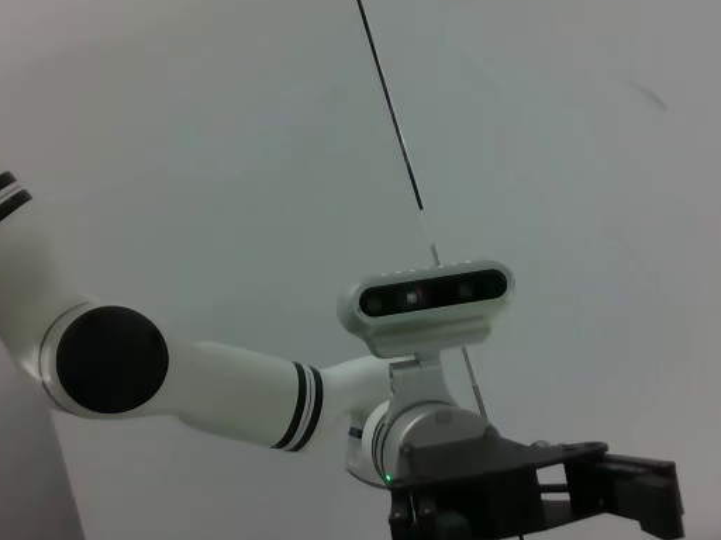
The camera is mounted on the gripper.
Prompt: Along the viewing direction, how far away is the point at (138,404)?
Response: Roughly 484 mm.

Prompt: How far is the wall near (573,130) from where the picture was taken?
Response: Close to 780 mm.

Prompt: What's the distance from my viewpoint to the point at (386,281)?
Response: About 483 mm from the camera.

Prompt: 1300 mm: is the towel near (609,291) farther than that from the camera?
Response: I can't see the towel here.

